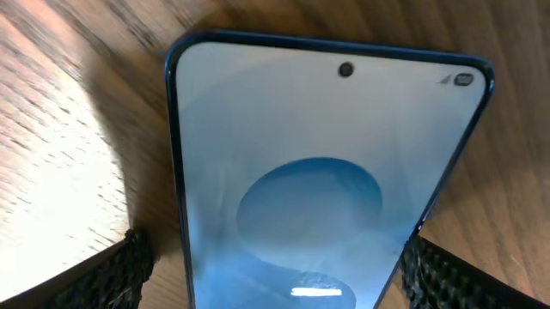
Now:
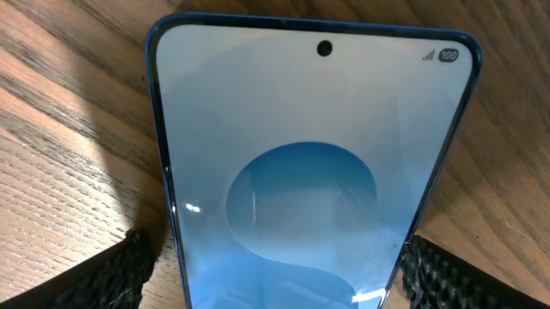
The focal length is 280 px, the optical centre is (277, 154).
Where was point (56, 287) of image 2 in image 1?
on the gripper
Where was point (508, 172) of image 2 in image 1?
[529, 215]
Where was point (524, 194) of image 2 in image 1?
[534, 235]
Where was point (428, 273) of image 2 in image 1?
on the gripper
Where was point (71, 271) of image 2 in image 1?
on the gripper
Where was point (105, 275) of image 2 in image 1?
on the gripper
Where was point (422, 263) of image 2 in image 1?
on the gripper
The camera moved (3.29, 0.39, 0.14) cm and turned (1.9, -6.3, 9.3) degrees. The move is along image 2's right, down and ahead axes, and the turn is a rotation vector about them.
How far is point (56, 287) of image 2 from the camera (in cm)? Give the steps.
Match in image 1: it moves with the camera, so can't triangulate
Estimated depth ≈ 6.2 cm
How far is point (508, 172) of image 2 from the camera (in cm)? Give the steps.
Match in image 1: (529, 215)
Lens distortion: small
Without the rotation = (529, 215) rotated by (-1.9, 6.3, -9.3) degrees = (601, 183)
Parallax in x = 601 − 508 = 93 px
Pixels from centre = 601 − 277 = 324 px
Depth = (focal length × move right − pixels from centre × move ahead) ÷ parallax = (280 × 3.29 − 324 × 0.14) ÷ 93 = (921.2 − 45.36) ÷ 93 = 875.84 ÷ 93 = 9.4 cm
